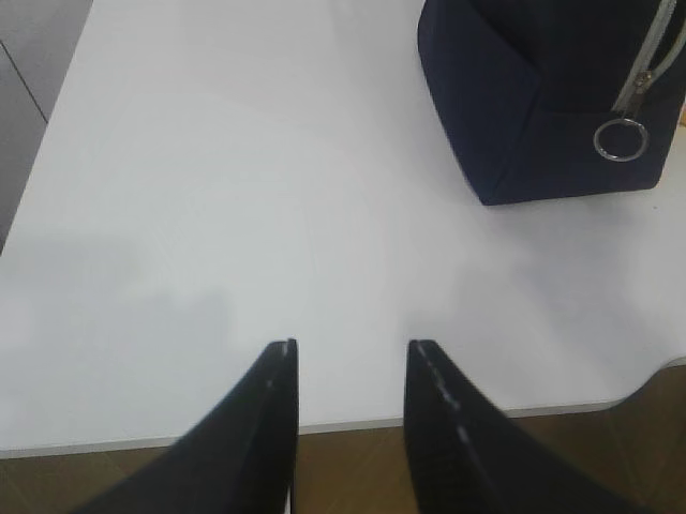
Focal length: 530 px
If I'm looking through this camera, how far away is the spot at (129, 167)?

approx. 43.1 centimeters

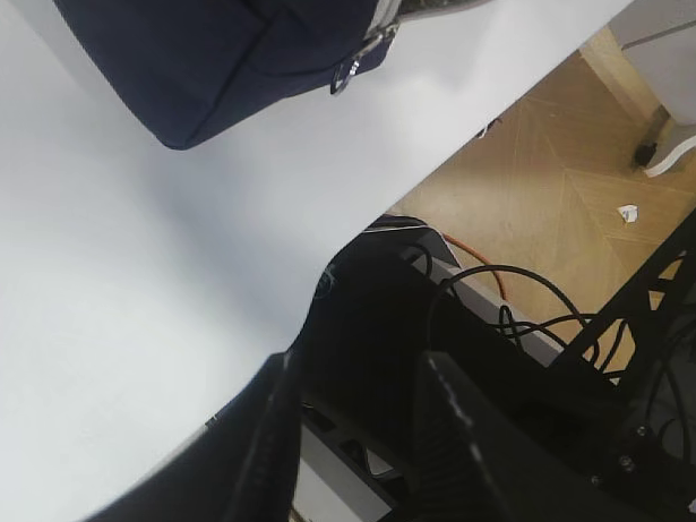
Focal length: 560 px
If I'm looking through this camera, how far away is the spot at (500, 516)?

approx. 6.5 centimeters

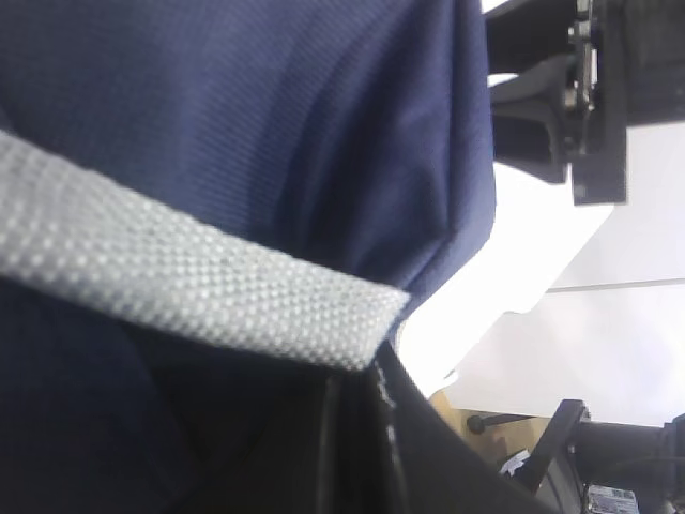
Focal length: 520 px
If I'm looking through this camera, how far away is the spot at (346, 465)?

approx. 9.1 centimeters

